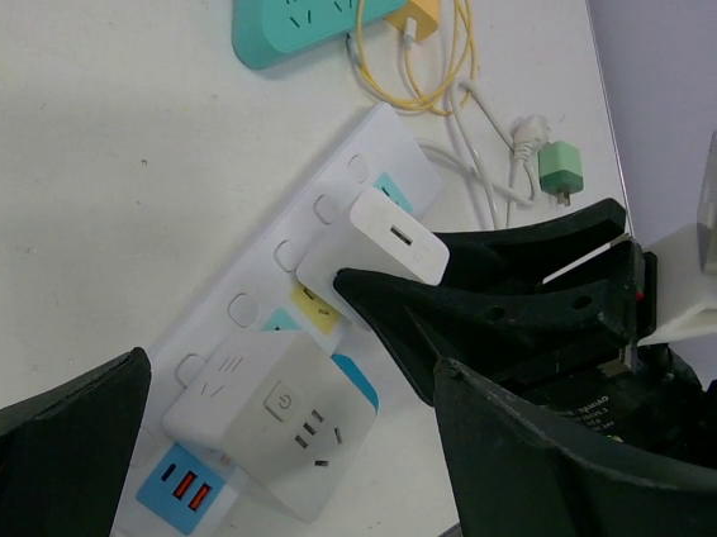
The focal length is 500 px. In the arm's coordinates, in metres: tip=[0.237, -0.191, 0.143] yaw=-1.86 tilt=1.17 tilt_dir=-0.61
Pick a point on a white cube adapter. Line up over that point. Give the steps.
White cube adapter: pixel (270, 404)
Going straight down, the gripper lands at: (165, 376)
Gap right in the picture ≈ 0.020 m
Gap up in the picture ≈ -0.012 m
Picture right, in the arm's axes = (cos(yaw), sin(yaw)) = (cos(-1.86), sin(-1.86)) = (-0.285, -0.958)
Picture up, in the arm's axes = (-sin(yaw), cos(yaw)) = (0.958, -0.285)
Move = gap right × picture right + gap up × picture up = 0.020 × (-0.285, -0.958) + (-0.012) × (0.958, -0.285) = (-0.017, -0.016) m
Goal = tip + move = (0.237, -0.191) + (-0.017, -0.016) = (0.220, -0.207) m
Length of the move = √((-0.017)² + (-0.016)²) = 0.023 m
Lined up before moving (within 0.02 m)? 0.023 ≥ 0.02, so no
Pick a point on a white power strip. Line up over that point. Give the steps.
White power strip: pixel (256, 294)
Going straight down, the gripper lands at: (165, 376)
Gap right in the picture ≈ 0.046 m
Gap up in the picture ≈ 0.045 m
Picture right, in the arm's axes = (cos(yaw), sin(yaw)) = (cos(-1.86), sin(-1.86)) = (-0.285, -0.958)
Picture up, in the arm's axes = (-sin(yaw), cos(yaw)) = (0.958, -0.285)
Move = gap right × picture right + gap up × picture up = 0.046 × (-0.285, -0.958) + 0.045 × (0.958, -0.285) = (0.030, -0.057) m
Goal = tip + move = (0.237, -0.191) + (0.030, -0.057) = (0.267, -0.248) m
Length of the move = √(0.030² + (-0.057)²) = 0.064 m
Lined up before moving (within 0.02 m)? 0.064 ≥ 0.02, so no
